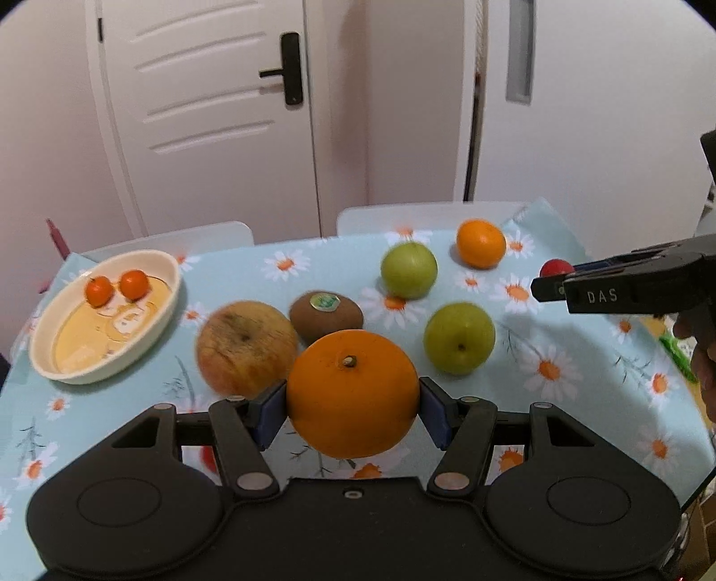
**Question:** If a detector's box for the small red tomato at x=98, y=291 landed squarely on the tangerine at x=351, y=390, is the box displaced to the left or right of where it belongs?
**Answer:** right

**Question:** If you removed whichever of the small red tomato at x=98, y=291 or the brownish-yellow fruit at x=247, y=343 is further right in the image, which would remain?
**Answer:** the small red tomato

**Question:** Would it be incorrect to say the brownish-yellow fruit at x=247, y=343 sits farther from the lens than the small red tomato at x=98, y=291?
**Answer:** yes

